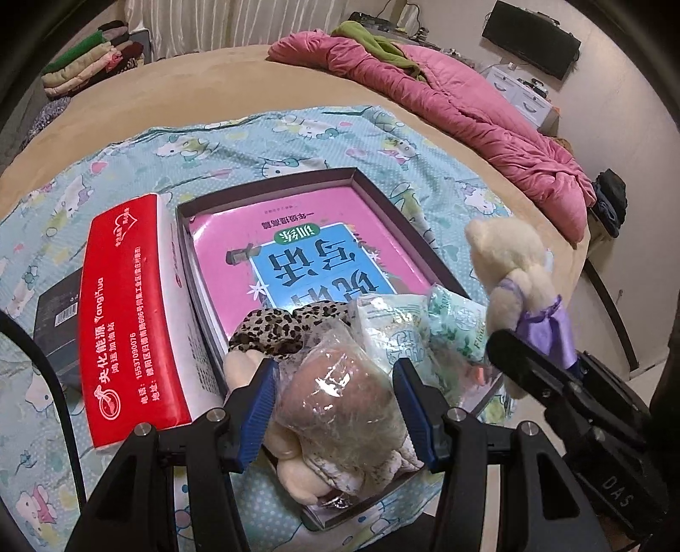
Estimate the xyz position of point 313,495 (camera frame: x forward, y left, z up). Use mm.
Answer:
(116, 14, -112)

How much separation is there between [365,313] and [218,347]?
0.115 metres

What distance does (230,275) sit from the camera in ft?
0.734

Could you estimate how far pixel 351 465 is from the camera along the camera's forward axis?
0.120 metres

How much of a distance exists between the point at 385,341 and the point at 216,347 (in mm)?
123

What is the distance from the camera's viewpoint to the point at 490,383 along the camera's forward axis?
0.214 metres

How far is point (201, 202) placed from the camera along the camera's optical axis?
23.0 centimetres

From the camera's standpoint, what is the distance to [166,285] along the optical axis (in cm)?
13.1

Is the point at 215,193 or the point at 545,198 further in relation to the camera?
the point at 545,198

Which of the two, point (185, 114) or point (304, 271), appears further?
point (185, 114)

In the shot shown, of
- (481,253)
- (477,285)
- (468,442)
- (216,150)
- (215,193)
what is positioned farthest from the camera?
(216,150)

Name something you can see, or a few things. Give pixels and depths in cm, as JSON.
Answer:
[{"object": "long red-and-white carton", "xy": [128, 306], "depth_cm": 11.3}, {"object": "shallow dark-walled box", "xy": [372, 190], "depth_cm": 30.2}, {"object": "glossy pink book", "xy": [306, 238], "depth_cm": 26.7}, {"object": "cartoon-print blue sheet", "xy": [255, 140], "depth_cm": 35.5}]

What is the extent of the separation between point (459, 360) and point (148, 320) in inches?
8.61

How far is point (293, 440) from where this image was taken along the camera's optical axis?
123mm

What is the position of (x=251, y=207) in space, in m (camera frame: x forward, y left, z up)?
(0.266, 0.095, 0.100)

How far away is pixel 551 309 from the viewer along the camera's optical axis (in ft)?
0.315

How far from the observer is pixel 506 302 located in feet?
0.340

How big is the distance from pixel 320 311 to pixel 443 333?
9.8 cm
